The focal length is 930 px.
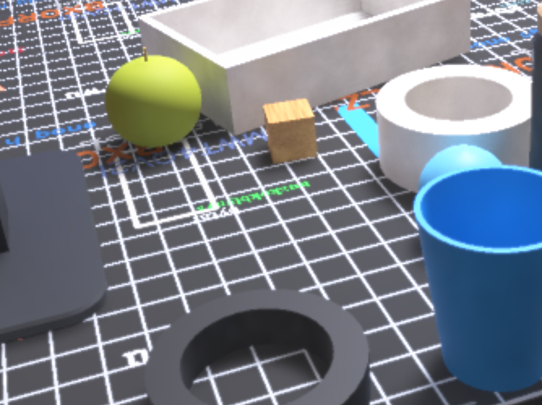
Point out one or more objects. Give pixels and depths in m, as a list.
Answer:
- bin (304, 17): 0.913 m

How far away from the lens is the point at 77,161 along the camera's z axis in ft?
2.300

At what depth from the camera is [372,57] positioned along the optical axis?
77.5cm

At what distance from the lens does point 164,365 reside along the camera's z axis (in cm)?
46.8

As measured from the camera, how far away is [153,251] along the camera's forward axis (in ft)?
1.974

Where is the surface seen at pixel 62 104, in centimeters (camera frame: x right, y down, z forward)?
(-18.2, -8.6, 82.1)

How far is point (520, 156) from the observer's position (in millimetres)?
611

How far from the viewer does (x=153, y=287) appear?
1.864 ft

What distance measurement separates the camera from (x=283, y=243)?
59.3 cm

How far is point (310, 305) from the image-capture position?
496 millimetres
